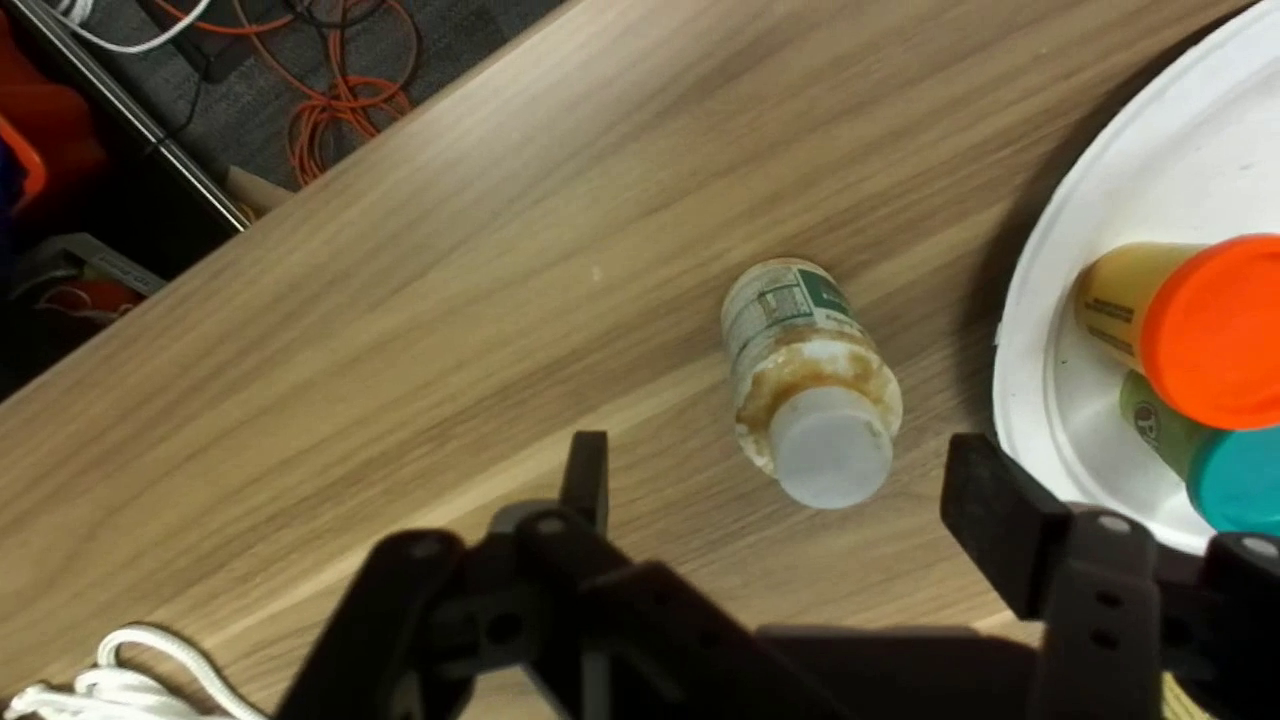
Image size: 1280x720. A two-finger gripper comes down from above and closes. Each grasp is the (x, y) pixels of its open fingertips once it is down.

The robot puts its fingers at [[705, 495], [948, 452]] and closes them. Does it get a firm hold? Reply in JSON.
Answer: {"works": false, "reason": "slips"}

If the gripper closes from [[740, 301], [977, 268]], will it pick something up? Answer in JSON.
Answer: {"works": false, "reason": "slips"}

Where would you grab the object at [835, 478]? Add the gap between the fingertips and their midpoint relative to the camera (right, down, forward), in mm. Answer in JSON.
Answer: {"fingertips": [[692, 427], [931, 345]], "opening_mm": 64, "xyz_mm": [43, 6, 190]}

